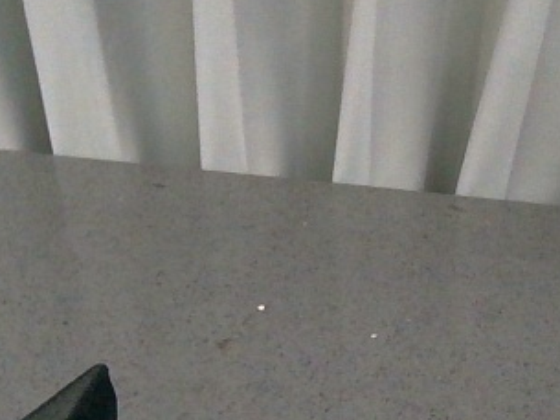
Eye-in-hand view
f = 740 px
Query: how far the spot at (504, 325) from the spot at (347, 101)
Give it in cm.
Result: From the spot at (504, 325) to the spot at (347, 101) it is 25.0 centimeters.
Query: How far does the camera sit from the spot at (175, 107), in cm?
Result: Relative to the camera, the spot at (175, 107) sits at a depth of 73.0 centimeters.
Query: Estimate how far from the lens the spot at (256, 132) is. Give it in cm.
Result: The spot at (256, 132) is at a depth of 69.2 centimeters.
